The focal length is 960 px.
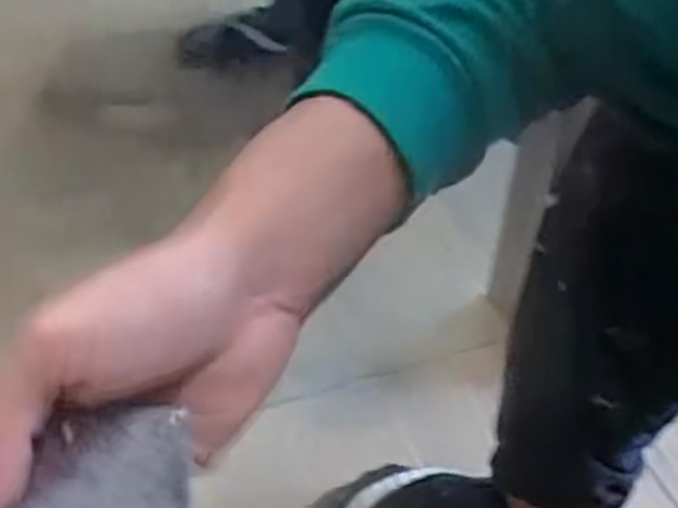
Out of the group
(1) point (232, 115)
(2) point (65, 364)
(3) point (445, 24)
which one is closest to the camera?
(2) point (65, 364)

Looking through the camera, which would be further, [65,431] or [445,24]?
[445,24]

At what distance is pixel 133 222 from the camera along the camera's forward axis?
3.871 ft

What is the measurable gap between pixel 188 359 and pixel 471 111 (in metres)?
0.15

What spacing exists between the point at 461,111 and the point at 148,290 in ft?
0.50

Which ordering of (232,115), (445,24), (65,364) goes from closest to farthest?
(65,364) < (445,24) < (232,115)

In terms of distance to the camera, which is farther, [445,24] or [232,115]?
[232,115]

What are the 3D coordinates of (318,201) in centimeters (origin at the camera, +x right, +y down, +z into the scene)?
(-0.8, -1.9, 34.8)

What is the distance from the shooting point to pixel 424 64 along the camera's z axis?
0.38 meters

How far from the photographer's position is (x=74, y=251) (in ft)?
3.76

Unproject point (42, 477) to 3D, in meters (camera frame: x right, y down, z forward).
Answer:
(-0.096, 0.072, 0.299)

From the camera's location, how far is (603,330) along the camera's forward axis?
59.5cm

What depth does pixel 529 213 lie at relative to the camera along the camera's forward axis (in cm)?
98.3

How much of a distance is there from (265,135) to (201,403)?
103 millimetres

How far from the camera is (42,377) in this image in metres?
0.29

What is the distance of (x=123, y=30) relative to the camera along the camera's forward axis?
1.65 metres

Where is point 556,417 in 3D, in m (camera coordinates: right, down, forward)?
(0.141, 0.108, 0.631)

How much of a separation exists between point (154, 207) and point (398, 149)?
86.0cm

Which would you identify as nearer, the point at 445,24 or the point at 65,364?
the point at 65,364

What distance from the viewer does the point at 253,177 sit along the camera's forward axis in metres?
0.34

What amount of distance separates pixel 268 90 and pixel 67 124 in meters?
0.28

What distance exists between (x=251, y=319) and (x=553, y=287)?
31.9cm

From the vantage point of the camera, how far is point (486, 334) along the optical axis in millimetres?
1051
